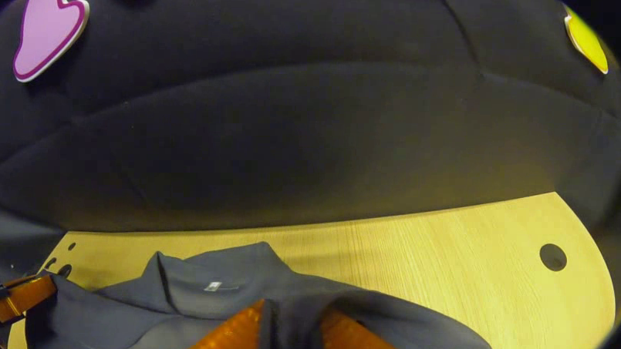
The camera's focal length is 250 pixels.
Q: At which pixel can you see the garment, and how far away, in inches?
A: column 204, row 292, 9.4 inches
